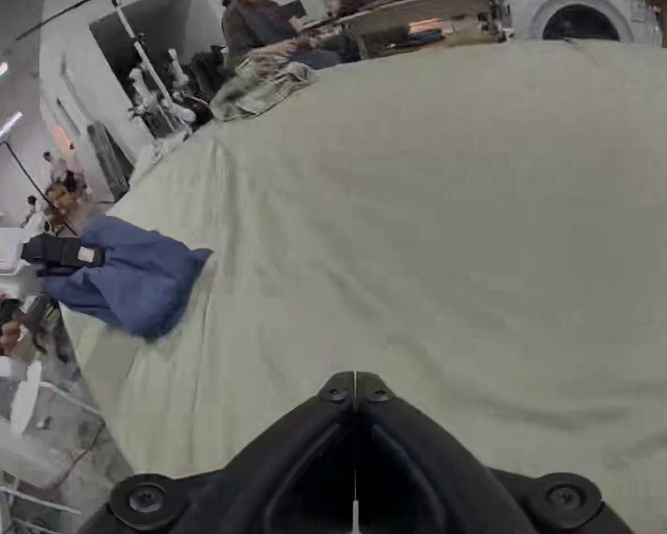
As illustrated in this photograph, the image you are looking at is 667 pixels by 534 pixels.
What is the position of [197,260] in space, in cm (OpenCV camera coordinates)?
(-16.3, -0.6, 34.0)

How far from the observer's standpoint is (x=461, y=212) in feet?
0.810

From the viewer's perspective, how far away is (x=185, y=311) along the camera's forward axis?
0.991ft

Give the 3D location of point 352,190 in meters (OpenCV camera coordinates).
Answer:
(0.021, -0.085, 0.329)

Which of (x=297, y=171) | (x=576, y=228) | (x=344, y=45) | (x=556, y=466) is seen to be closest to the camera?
(x=556, y=466)

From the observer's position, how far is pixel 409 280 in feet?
0.737

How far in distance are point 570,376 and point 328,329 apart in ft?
0.550

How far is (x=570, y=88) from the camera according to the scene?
31.5 centimetres

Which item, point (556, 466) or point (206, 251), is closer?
point (556, 466)

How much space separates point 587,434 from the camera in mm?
107

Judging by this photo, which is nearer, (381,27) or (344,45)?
(381,27)

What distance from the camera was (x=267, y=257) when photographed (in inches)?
12.13

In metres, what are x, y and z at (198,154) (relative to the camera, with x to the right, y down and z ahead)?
(-0.366, -0.294, 0.721)

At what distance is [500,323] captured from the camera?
17.3 cm

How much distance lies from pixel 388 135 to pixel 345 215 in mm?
169

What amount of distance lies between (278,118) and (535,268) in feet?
2.119

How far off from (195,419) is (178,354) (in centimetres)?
7.6

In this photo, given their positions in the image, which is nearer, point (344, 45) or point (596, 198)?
point (596, 198)

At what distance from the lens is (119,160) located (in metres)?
3.431

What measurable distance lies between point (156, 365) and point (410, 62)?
85.8 cm

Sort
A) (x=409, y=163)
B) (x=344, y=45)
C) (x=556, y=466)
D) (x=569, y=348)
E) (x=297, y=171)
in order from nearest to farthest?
1. (x=556, y=466)
2. (x=569, y=348)
3. (x=409, y=163)
4. (x=297, y=171)
5. (x=344, y=45)

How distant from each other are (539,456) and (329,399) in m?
0.126

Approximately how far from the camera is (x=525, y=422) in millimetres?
130
